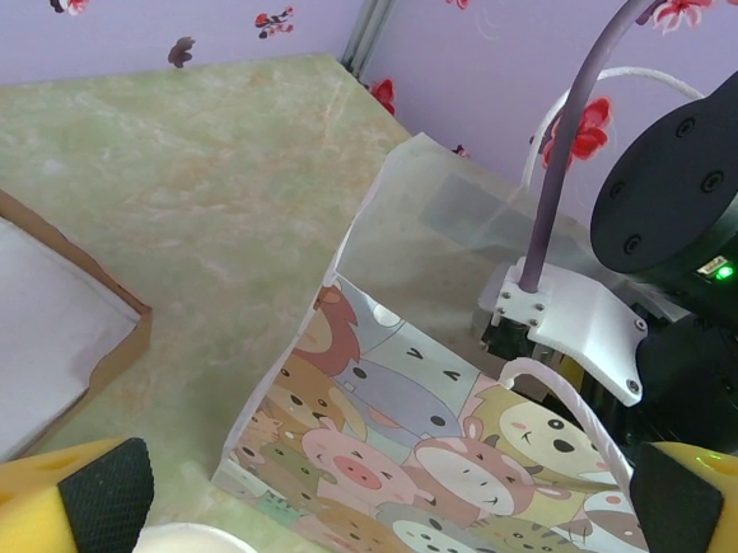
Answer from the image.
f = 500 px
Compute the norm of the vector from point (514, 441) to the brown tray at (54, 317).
They're about 13.2 inches apart.
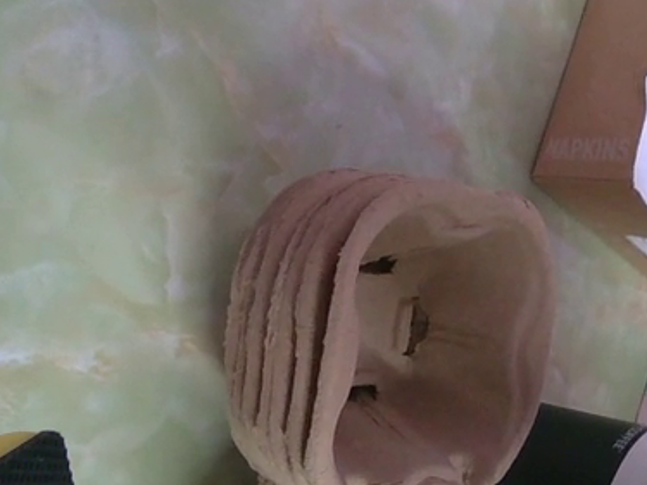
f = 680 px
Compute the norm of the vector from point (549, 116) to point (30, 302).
They're about 10.8 inches apart.
